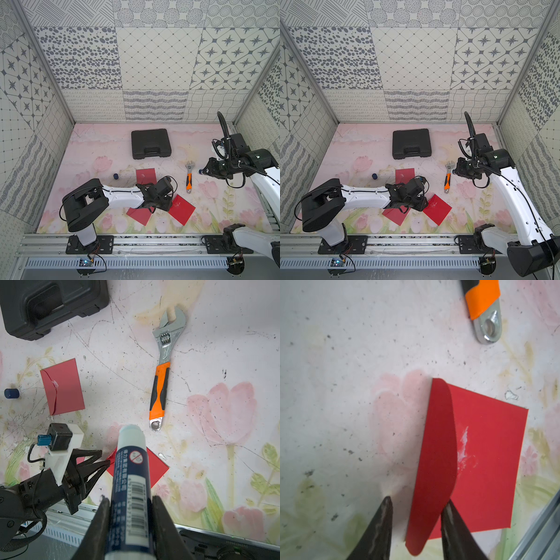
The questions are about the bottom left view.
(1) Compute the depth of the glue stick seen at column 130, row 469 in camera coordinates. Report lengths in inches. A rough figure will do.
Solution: 4 in
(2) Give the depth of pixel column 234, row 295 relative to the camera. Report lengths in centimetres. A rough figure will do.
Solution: 25 cm
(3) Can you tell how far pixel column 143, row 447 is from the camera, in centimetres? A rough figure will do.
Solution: 12 cm
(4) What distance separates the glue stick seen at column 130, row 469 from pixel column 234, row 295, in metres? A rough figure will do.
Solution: 0.29 m
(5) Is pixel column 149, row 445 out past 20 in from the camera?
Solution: No
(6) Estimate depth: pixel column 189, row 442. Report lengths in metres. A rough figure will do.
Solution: 0.30 m
